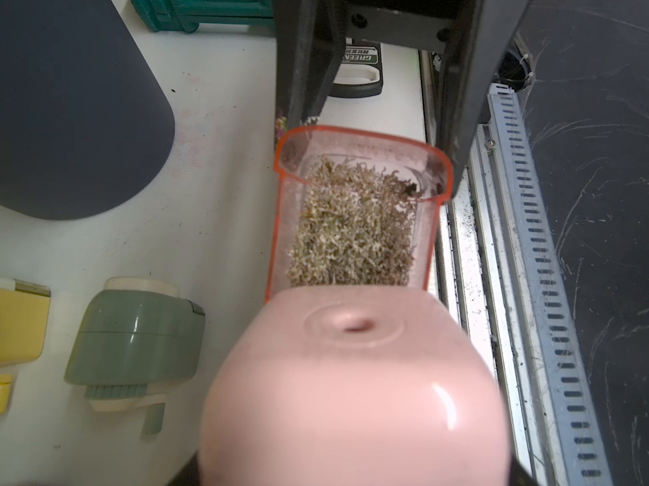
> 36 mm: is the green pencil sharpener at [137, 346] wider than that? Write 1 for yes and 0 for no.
1
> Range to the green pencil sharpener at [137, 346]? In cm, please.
18.8 cm
